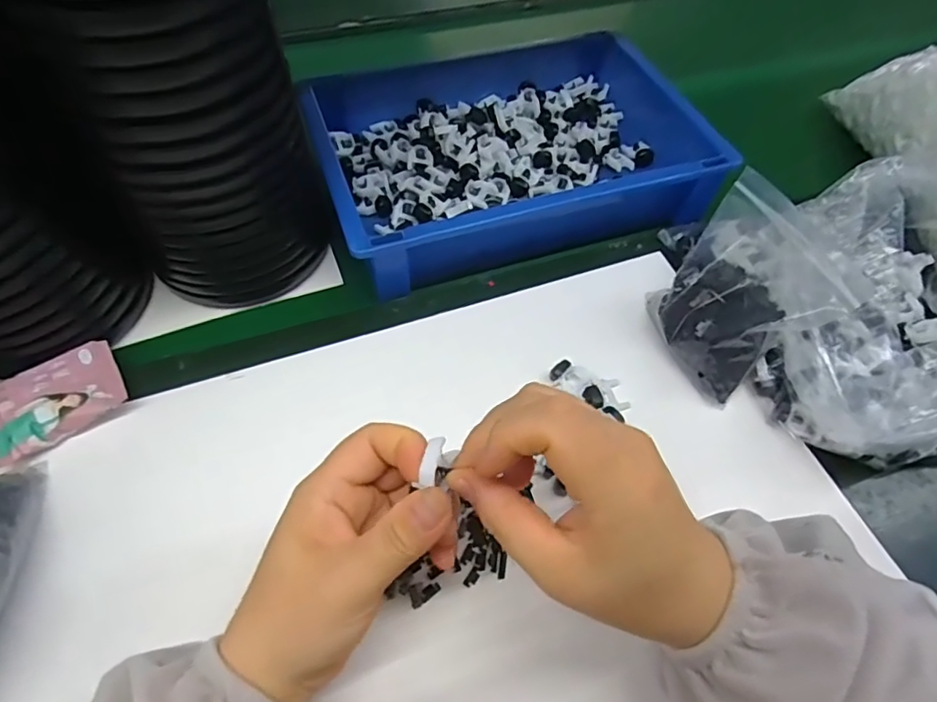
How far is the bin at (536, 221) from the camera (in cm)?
48.0
